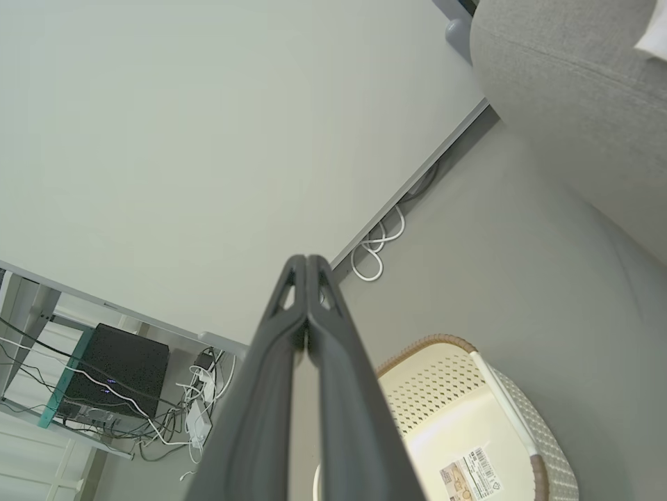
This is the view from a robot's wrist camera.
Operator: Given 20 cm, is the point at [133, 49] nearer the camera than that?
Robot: no
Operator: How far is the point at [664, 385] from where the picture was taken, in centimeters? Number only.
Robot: 37.6
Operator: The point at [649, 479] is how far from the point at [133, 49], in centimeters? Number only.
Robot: 90.1
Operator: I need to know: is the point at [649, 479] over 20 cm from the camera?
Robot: yes
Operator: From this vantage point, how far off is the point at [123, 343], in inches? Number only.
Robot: 78.3
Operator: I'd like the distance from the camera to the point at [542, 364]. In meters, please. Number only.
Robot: 0.483
